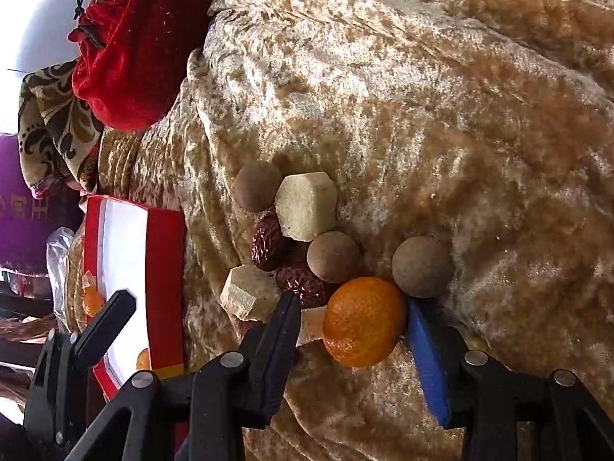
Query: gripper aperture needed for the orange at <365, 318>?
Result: around 2.9 centimeters
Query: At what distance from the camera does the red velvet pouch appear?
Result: around 16.1 centimeters
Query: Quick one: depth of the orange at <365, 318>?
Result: around 10.5 centimeters
